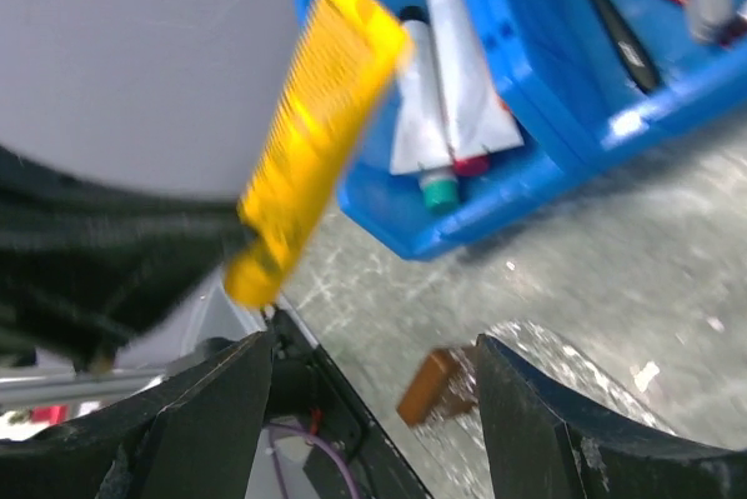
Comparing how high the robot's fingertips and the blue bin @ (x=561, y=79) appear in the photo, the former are lower.
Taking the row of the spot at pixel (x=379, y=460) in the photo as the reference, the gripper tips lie above it.
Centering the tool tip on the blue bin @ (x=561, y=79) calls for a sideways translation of 0.10 m to the right.
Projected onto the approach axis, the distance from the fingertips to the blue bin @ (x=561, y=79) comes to 0.19 m.
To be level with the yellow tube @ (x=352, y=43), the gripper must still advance 0.07 m.
